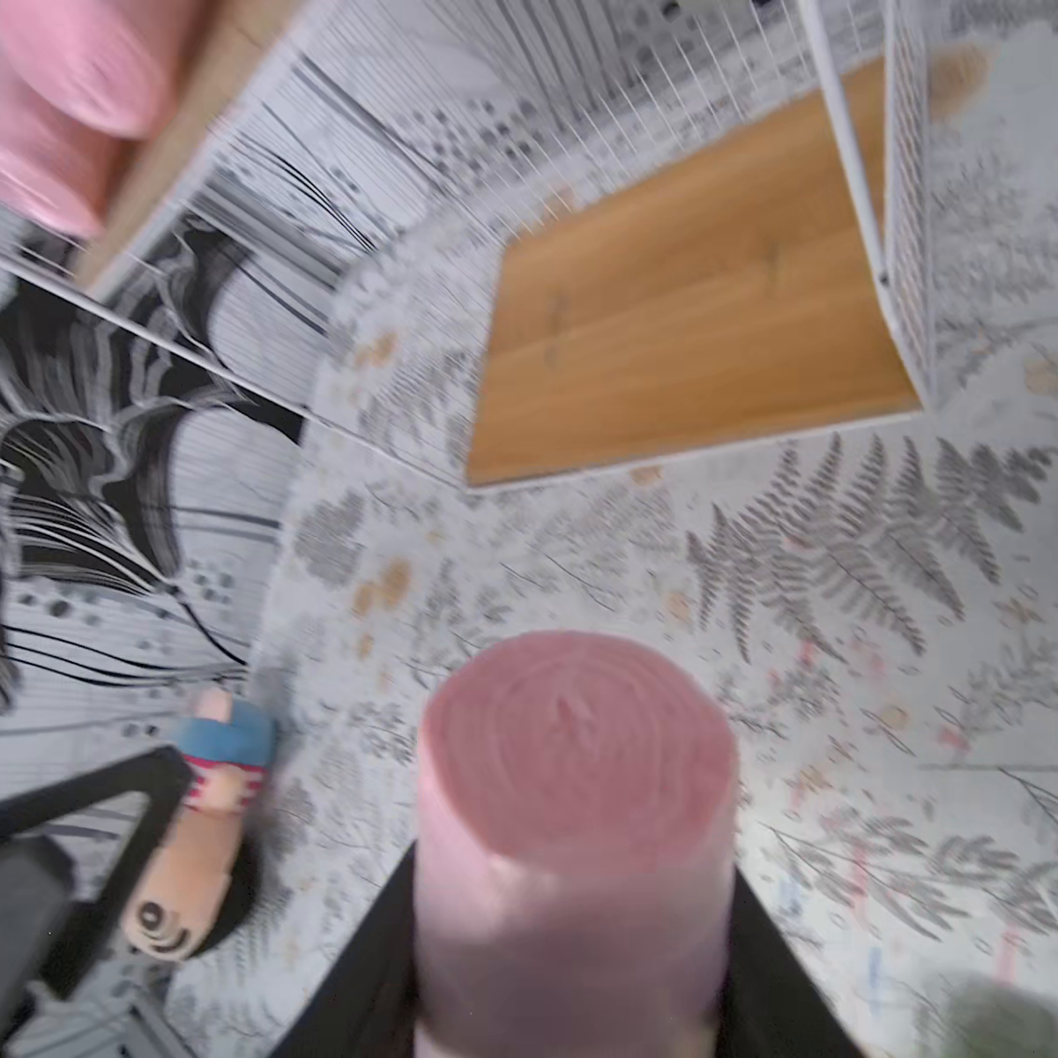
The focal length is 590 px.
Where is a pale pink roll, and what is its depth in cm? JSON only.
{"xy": [573, 807], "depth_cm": 6.9}
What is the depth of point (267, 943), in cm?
45.5
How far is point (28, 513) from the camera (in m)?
0.52
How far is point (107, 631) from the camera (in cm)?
55.5
